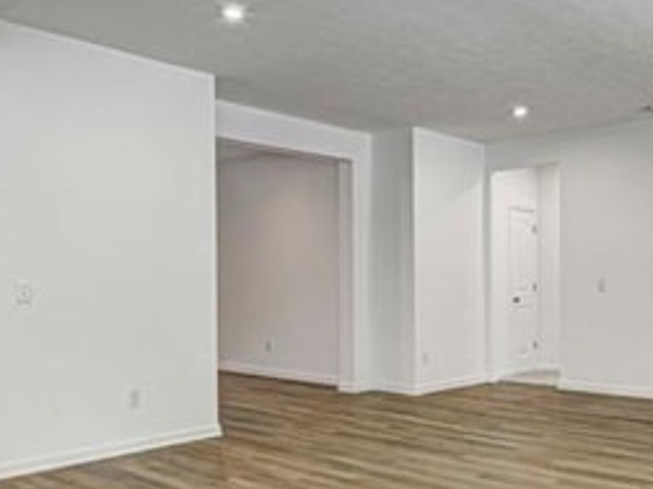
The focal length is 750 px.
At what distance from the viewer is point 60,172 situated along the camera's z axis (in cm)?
507

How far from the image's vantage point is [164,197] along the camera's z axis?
5.53 m

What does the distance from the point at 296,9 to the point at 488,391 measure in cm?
473

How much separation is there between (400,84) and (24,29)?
2.61 metres

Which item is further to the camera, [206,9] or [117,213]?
[117,213]

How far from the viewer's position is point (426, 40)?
4837 mm

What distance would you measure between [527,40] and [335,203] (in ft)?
13.4

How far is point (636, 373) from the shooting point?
22.9 ft

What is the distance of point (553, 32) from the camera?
180 inches

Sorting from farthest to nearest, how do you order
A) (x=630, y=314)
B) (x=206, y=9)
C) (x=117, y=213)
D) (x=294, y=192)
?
(x=294, y=192), (x=630, y=314), (x=117, y=213), (x=206, y=9)

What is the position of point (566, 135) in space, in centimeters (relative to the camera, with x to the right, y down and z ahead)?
(253, -114, 765)

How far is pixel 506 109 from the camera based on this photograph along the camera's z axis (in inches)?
265

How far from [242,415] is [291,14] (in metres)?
3.66

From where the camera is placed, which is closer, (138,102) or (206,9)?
(206,9)

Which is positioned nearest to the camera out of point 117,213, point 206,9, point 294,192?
point 206,9

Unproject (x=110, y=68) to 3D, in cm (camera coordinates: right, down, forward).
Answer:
(-141, -117, 530)

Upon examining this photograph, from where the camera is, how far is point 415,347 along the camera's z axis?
25.1 feet

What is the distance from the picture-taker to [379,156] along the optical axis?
7997 millimetres

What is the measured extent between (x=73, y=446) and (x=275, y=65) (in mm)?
2917

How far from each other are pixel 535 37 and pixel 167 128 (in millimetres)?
2641

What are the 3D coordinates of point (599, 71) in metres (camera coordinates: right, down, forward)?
(2.04, -1.29, 5.40)

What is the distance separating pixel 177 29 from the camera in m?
4.76

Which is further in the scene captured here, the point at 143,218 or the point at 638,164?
the point at 638,164
